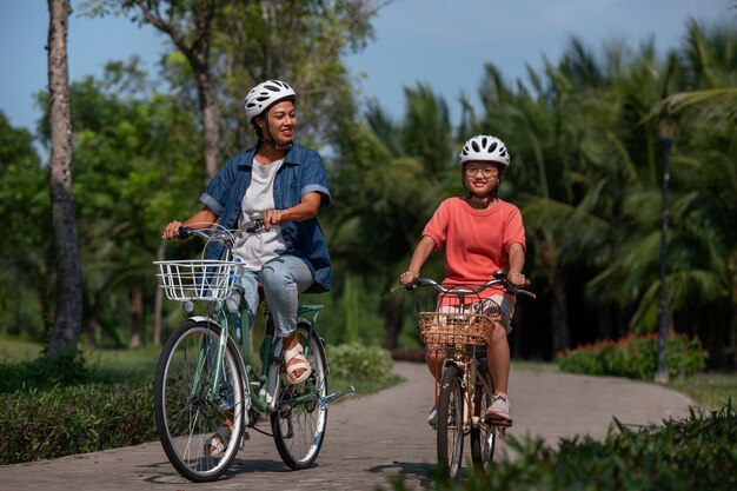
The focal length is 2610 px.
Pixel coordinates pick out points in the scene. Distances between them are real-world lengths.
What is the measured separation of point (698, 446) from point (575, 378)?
36.9 m

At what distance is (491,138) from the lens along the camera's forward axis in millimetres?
14562

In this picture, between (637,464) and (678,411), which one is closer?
(637,464)

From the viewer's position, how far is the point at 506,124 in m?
72.7

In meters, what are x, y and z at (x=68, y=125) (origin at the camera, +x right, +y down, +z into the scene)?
(-3.27, -1.31, 28.48)

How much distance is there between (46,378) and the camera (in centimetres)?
2581

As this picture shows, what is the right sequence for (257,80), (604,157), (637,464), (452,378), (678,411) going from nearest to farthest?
(637,464) → (452,378) → (678,411) → (257,80) → (604,157)

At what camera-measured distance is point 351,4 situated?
172ft

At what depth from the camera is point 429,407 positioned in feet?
95.0

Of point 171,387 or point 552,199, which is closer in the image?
point 171,387

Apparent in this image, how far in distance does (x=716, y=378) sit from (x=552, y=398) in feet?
62.2

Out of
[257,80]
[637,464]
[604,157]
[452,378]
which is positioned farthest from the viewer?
[604,157]

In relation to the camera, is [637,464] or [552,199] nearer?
[637,464]

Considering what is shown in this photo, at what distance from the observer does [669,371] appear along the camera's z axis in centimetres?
5091

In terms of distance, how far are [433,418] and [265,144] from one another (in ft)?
7.57

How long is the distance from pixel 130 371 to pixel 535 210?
3672 centimetres

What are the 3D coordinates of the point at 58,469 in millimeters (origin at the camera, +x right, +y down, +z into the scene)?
(-1800, 1298, 15148)

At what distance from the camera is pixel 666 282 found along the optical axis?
5669cm

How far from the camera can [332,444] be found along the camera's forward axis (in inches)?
759

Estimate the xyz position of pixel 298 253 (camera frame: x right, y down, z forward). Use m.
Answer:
(-0.39, 0.05, 14.44)

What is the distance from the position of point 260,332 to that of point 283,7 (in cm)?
2297

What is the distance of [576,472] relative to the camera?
8578 mm

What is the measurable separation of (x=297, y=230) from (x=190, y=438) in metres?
1.75
